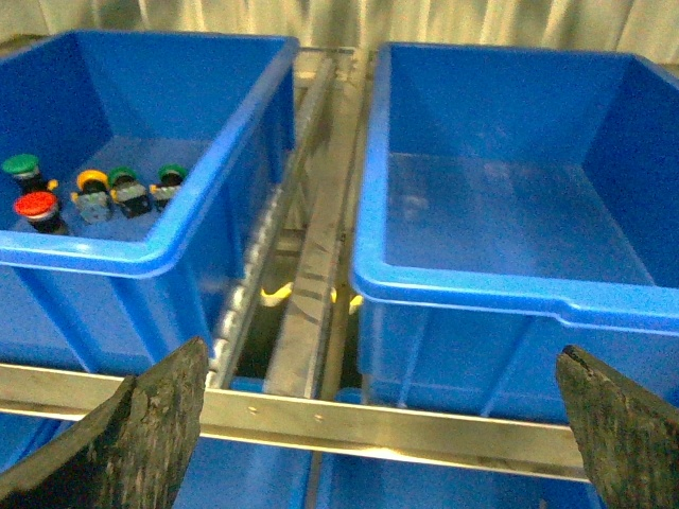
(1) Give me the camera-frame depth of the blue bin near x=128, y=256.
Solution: 25.9 cm
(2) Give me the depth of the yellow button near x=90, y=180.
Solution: 56.7 cm
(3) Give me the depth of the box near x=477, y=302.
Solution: 23.6 cm
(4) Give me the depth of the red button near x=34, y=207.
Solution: 49.1 cm
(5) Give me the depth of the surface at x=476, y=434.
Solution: 33.0 cm
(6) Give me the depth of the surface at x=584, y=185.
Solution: 64.1 cm
